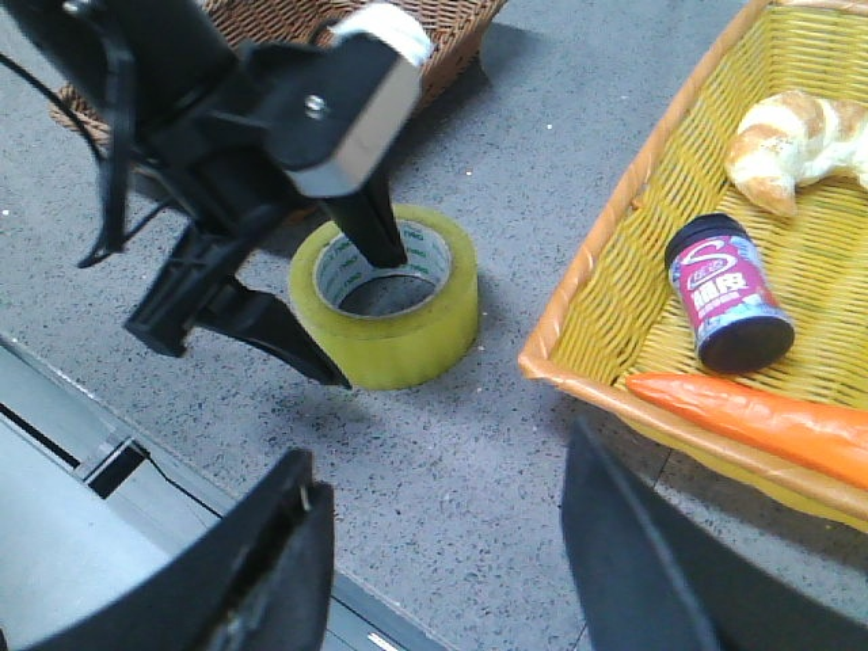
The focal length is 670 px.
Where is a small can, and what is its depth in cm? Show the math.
Pixel: (742, 331)
Opposite edges: (689, 222), (759, 368)
Size in pixels = √((759 − 689)² + (368 − 222)²) = 162 px
True size ≈ 8.7 cm
Depth = focal length × true size / size in pixels = 670 × 8.7 / 162 = 36.0 cm
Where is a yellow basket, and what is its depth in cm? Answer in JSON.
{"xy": [613, 322], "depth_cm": 36.1}
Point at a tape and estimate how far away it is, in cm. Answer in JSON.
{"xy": [402, 349], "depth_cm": 36.2}
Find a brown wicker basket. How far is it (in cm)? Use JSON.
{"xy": [258, 27], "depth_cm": 63.0}
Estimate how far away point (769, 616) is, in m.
0.06
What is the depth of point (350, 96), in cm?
22.3
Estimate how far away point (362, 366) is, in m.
0.37
